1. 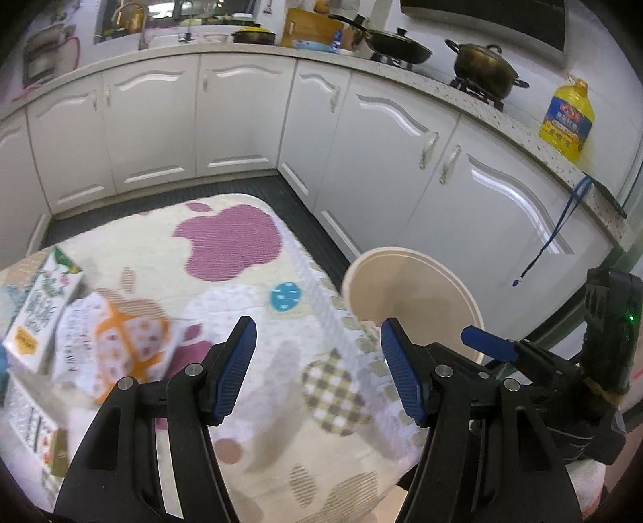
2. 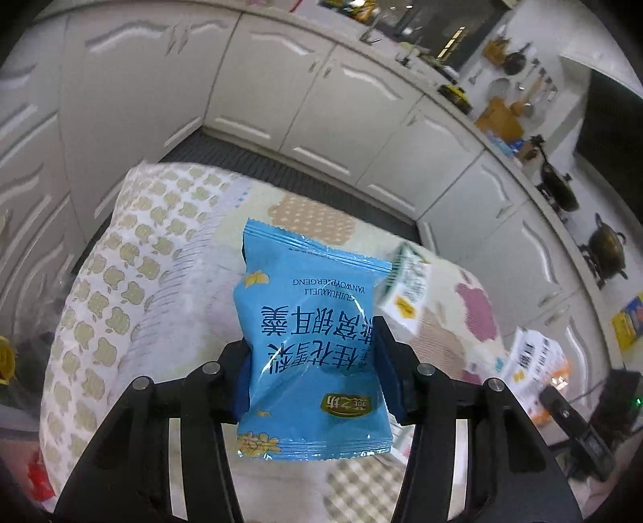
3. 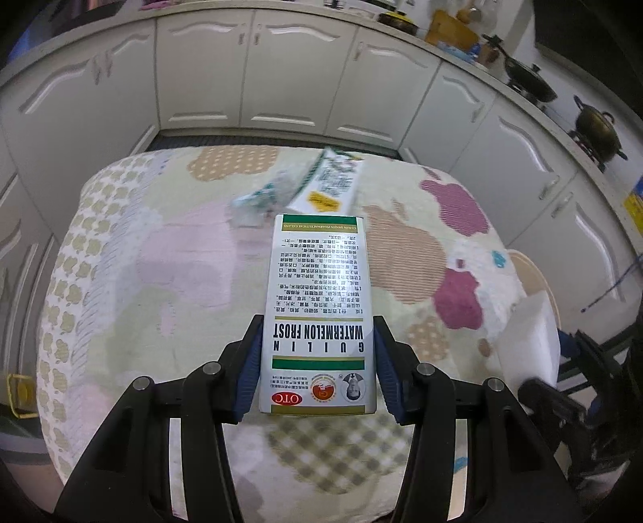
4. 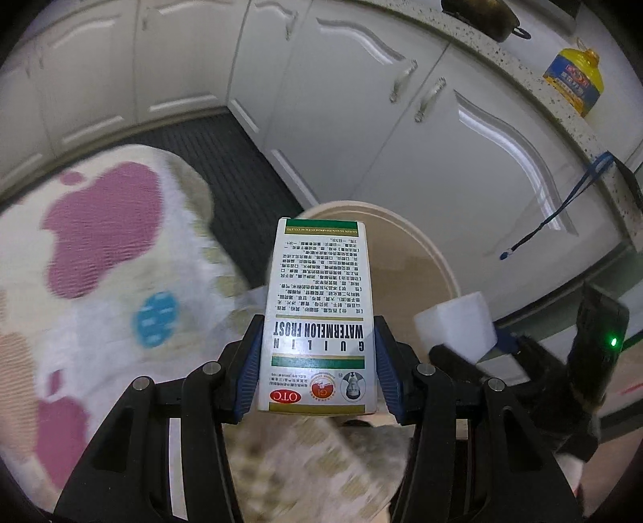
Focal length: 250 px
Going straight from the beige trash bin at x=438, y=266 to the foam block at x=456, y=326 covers 20cm.
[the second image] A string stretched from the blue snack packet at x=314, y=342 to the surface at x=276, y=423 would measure 4cm.
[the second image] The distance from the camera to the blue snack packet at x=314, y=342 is 10cm.
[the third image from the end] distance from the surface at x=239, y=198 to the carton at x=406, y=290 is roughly 20cm
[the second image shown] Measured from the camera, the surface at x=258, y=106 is 101cm away.
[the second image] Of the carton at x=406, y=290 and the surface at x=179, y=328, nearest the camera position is the surface at x=179, y=328.
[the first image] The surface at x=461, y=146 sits 45cm from the camera.
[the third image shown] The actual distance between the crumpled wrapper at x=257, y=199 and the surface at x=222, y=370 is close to 16cm.
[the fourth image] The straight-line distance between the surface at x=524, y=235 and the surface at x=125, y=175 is 54cm.
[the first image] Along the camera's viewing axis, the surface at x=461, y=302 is 41cm out.
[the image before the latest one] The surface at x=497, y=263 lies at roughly 28cm from the camera.
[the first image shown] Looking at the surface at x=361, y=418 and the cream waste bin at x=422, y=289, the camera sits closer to the surface at x=361, y=418.
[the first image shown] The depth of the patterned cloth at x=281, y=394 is 17cm.
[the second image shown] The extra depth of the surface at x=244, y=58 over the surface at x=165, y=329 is 65cm.
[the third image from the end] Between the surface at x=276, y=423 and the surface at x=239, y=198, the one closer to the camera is the surface at x=276, y=423.
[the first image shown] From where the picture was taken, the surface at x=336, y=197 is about 94cm away.
